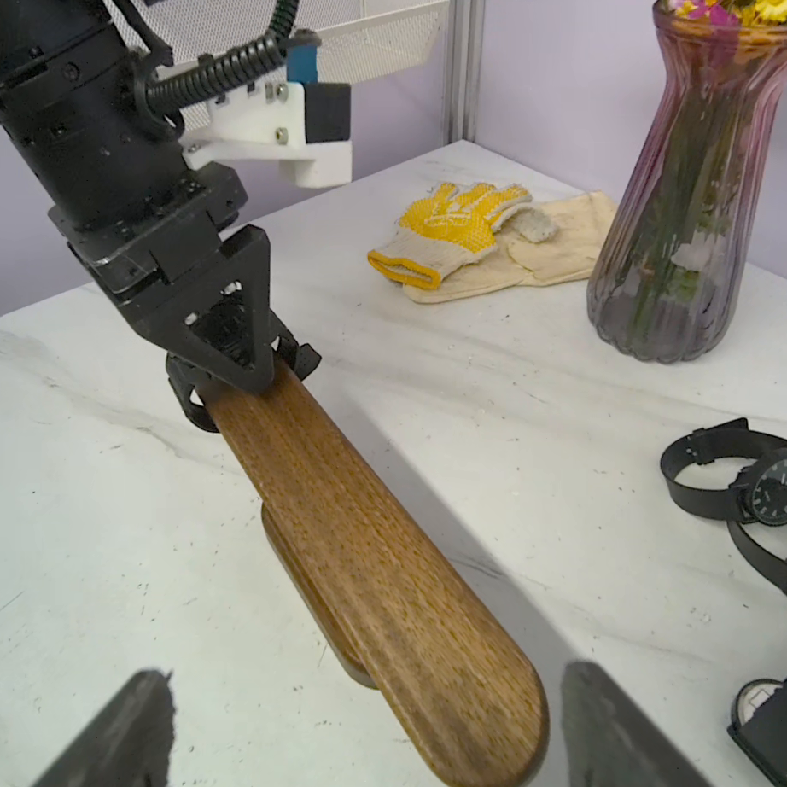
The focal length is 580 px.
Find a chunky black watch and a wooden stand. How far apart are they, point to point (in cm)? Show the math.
Chunky black watch: at (782, 485), depth: about 30.4 cm
Wooden stand: at (406, 624), depth: about 21.1 cm
Gap across the image: about 20.8 cm
Depth gap = 30.4 - 21.1 = 9.3 cm
Straight-line distance = sqrt(gap across the image^2 + depth gap^2) = sqrt(20.8^2 + 9.3^2) = 22.8 cm
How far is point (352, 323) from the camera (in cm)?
49.2
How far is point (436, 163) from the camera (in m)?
0.715
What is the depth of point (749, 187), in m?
0.362
